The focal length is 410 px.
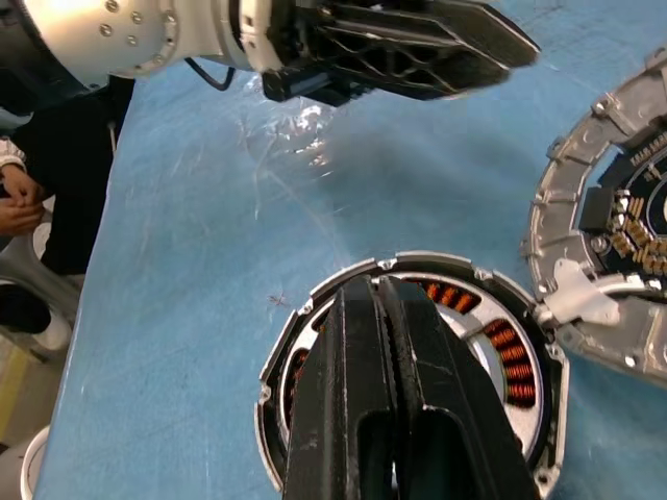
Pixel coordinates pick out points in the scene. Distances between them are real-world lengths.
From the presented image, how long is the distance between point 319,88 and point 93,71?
118 millimetres

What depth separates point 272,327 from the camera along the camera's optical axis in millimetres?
198

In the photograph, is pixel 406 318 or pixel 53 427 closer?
pixel 406 318

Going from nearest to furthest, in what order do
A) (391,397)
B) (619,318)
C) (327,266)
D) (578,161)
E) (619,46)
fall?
(391,397), (619,318), (578,161), (327,266), (619,46)

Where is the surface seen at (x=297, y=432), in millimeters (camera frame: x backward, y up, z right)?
(-61, -27, -4)

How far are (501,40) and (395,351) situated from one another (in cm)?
10.4

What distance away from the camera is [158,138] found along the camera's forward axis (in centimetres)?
38.9

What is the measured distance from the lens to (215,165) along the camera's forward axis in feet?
1.042

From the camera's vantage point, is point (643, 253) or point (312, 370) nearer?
point (312, 370)

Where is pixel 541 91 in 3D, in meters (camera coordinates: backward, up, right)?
(-0.255, 0.101, 0.133)

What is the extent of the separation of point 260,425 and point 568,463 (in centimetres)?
9.7

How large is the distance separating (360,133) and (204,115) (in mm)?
183

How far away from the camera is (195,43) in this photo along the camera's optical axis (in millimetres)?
207

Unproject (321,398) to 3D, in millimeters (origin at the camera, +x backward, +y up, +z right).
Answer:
(-64, -22, -1)

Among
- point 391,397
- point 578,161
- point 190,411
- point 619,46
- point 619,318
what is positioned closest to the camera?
point 391,397

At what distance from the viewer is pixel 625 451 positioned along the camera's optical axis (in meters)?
0.125

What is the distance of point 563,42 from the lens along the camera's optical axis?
28.3cm

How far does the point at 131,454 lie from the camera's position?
176 mm

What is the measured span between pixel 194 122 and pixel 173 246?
17.2 centimetres

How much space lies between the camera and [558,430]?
0.106m

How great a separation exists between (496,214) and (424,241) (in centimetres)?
3.8

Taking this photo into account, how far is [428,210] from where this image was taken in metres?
0.217

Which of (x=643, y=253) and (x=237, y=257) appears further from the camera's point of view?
(x=237, y=257)
